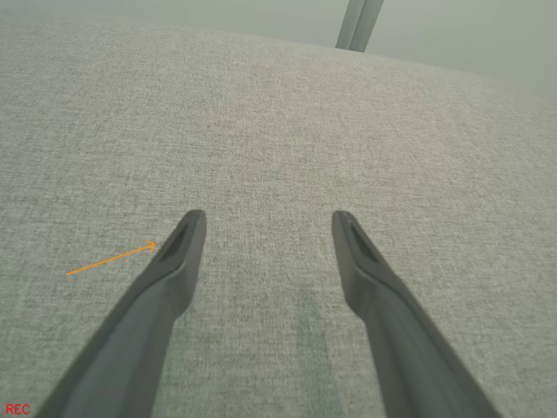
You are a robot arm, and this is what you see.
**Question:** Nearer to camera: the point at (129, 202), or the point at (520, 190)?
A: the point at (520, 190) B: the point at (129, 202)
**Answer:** B

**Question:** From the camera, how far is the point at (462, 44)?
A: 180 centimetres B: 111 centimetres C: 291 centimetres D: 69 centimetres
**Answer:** D

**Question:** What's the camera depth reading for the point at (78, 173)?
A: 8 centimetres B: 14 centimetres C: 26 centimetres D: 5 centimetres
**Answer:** B

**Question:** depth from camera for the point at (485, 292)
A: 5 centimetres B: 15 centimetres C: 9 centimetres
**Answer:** B

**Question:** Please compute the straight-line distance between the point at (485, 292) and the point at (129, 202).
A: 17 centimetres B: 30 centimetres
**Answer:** A

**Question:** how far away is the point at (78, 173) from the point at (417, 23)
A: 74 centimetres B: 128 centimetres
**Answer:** A

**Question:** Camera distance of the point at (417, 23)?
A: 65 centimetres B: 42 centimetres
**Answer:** A

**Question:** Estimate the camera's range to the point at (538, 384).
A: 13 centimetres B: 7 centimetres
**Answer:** A

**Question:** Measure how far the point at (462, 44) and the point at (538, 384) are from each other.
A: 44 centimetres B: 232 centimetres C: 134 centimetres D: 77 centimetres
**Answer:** D

